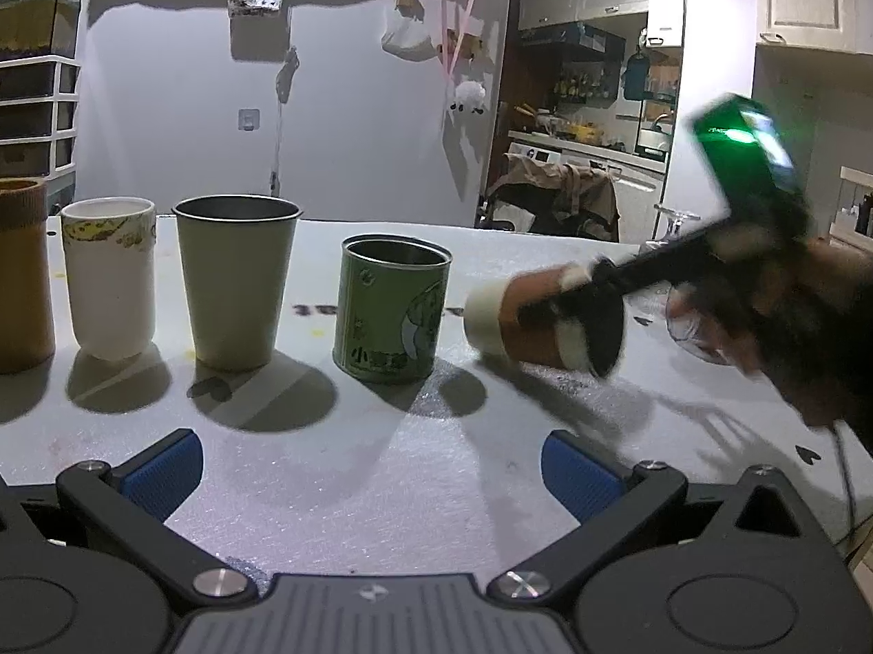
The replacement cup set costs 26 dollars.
Input: How long do you think the green can located at [391, 308] is?
Output: 10.7 centimeters
Input: What's the camera depth reading for the white table located at [374, 432]?
Output: 28.3 centimeters
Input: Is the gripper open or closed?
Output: It is open.
Input: What gripper opening do I need for the green can located at [391, 308]?
Output: 6.9 centimeters
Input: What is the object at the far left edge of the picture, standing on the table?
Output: It is a brown, cylindrical container that looks like wood or bamboo.
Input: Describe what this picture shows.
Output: A row of cups and containers stands on a white table in front of a gripper, while a hand on the right holds a dark device near a tipped cup, with a kitchen behind.
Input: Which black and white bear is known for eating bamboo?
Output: The giant panda
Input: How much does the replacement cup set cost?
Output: 26 dollars
